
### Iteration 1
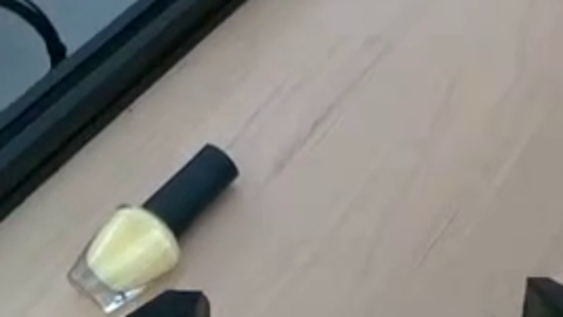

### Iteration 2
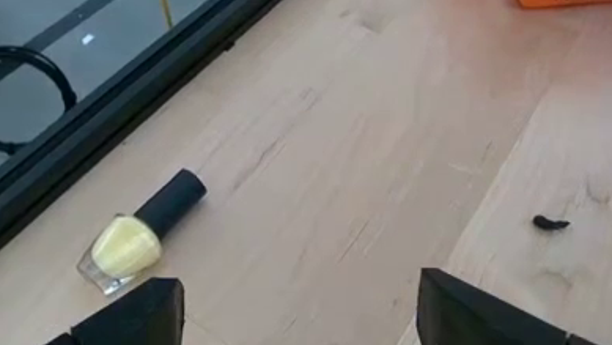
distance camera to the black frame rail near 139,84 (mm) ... 249
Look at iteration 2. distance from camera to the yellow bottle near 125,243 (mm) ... 197
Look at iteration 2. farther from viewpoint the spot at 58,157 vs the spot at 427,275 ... spot at 58,157
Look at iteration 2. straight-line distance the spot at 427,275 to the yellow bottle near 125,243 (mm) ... 133
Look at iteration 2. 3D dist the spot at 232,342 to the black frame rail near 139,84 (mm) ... 135
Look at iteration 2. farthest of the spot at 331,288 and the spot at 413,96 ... spot at 413,96
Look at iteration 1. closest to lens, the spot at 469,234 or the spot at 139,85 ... spot at 469,234
